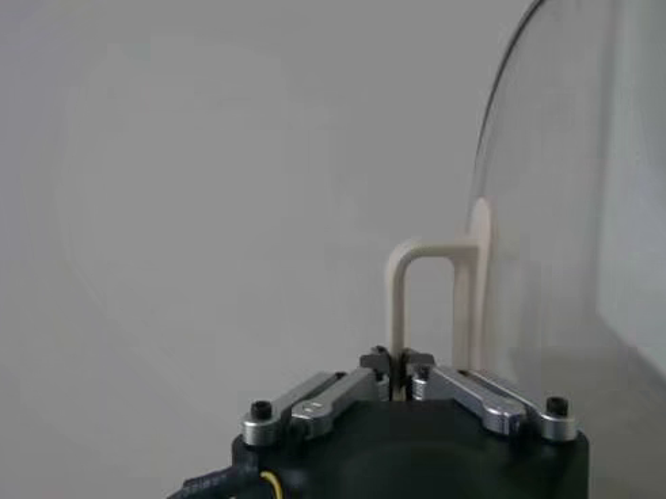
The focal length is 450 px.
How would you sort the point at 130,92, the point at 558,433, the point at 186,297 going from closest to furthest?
1. the point at 558,433
2. the point at 130,92
3. the point at 186,297

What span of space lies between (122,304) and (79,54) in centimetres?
29.4

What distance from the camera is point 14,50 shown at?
0.521 meters

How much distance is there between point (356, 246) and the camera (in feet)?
1.782

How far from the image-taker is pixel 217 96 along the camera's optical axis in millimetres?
513

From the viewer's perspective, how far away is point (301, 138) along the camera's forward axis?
1.699ft

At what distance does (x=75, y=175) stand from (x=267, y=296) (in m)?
0.266

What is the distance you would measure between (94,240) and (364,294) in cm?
33.8

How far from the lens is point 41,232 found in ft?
1.877

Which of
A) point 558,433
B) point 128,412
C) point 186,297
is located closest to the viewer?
point 558,433

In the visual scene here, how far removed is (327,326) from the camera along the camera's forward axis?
574 mm

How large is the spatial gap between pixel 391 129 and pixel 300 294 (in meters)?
0.230

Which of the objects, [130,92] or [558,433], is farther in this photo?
[130,92]

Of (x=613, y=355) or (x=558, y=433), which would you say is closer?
(x=558, y=433)

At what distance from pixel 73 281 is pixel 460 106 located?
517 millimetres

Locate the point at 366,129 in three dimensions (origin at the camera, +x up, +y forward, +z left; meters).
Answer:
(0.136, 0.507, -0.040)

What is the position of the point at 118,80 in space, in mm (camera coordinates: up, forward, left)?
(188, 518, 237)

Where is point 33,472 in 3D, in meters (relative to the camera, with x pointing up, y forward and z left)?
(-0.317, 0.665, 0.424)

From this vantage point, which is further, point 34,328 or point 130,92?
point 34,328

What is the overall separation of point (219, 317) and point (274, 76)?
30.2 centimetres

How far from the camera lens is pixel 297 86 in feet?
1.649

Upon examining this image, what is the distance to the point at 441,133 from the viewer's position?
0.497 metres

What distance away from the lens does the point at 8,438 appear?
65.2 cm
